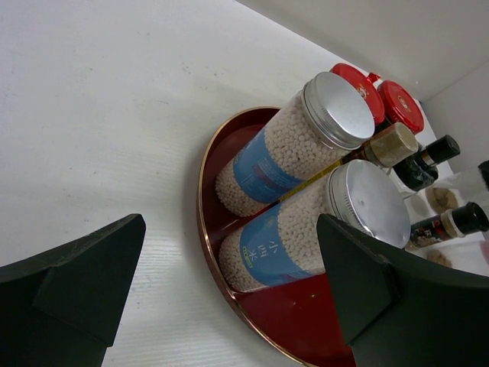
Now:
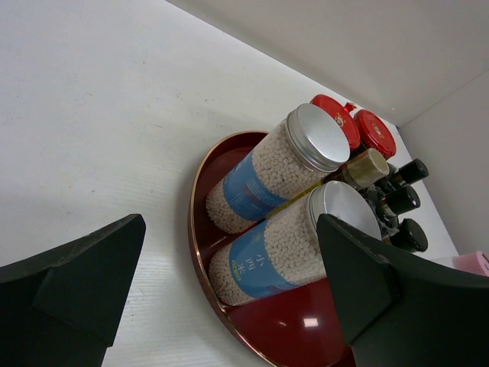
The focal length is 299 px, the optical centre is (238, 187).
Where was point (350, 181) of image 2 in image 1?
[373, 160]
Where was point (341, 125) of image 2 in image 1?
[364, 96]
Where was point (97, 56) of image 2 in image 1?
[97, 28]
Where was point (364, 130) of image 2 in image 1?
[388, 103]
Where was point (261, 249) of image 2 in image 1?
[274, 235]
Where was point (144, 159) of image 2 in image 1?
[149, 138]
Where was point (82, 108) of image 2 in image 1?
[82, 83]
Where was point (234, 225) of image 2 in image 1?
[246, 207]
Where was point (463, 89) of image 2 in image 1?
out of view
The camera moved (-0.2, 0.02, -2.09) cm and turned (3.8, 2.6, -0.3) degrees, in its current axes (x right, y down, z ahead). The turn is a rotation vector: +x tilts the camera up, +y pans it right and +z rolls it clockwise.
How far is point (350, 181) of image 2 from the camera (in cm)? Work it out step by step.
In image 1: (373, 160)
Lens distortion: small
Without the rotation = (373, 160) rotated by (-3.8, -2.6, 0.3) degrees = (357, 181)
Disparity in x = 357 − 350 = 7 px, too small to triangulate
Depth ≈ 26.9 cm
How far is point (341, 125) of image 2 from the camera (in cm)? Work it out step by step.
In image 1: (364, 96)
Lens distortion: small
Without the rotation = (364, 96) rotated by (-3.8, -2.6, 0.3) degrees = (347, 119)
Disparity in x = 347 − 341 = 6 px, too small to triangulate
Depth ≈ 28.9 cm
